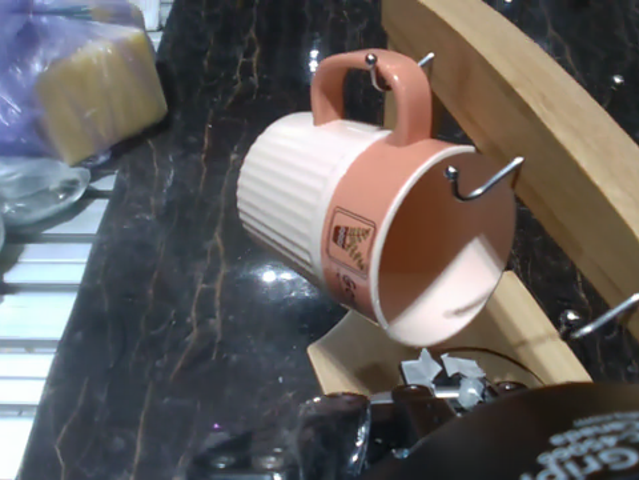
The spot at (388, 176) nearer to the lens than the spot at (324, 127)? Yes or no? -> yes
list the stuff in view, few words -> mug, wooden rack, metal hooks, plastic-wrapped sponge, dark countertop, gripper
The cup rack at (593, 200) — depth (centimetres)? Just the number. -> 17.2
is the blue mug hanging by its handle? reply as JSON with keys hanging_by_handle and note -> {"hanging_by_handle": true, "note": "the mug is pink and white, not blue"}
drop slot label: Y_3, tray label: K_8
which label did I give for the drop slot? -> Y_3
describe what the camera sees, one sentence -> A pink and white ribbed mug hangs by its handle from a metal hook on a wooden rack, above a dark veined countertop, with part of the gripper at the bottom.
